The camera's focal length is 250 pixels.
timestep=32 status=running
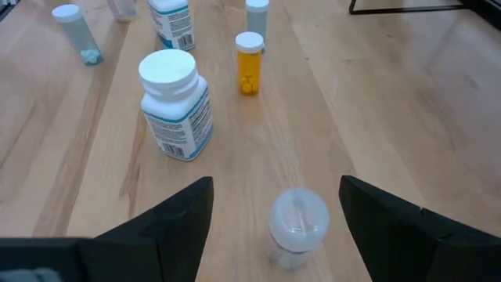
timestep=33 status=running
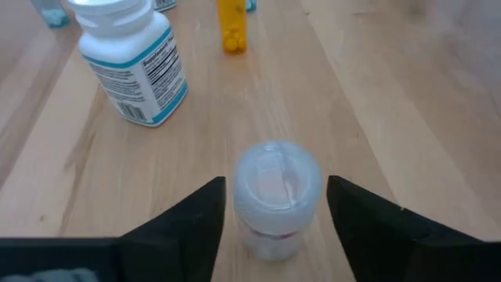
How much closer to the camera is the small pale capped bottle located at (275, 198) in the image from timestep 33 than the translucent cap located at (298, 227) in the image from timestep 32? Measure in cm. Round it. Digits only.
5
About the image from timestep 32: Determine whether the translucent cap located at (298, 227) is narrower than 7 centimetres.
Yes
